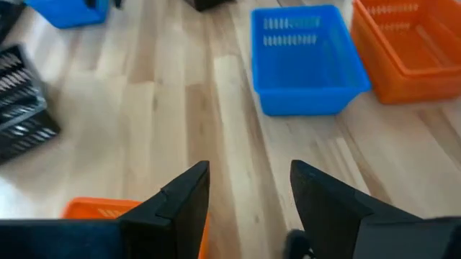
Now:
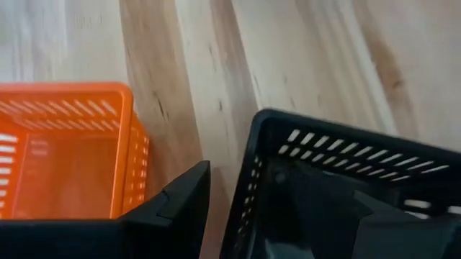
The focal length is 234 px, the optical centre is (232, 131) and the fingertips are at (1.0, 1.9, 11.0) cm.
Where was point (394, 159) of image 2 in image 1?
out of view
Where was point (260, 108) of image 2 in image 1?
[287, 225]
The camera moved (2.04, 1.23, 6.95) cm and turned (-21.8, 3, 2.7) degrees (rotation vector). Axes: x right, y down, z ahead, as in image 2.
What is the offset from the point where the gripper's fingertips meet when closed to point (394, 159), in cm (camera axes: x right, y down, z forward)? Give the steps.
Match in image 1: out of view, so can't triangulate
Depth by eye: about 11.1 cm
Right of the camera = (x - centre x) * depth / focal length = (394 - 232) * 11.1 / 234 = 7.7 cm
Down from the camera = (y - centre y) * depth / focal length = (159 - 131) * 11.1 / 234 = 1.3 cm
From the fingertips = (right, down, depth) - fingertips = (7.7, 1.3, 11.1) - (1.0, 1.9, 11.0) = (6.7, -0.6, 0.1) cm
Between the fingers? no
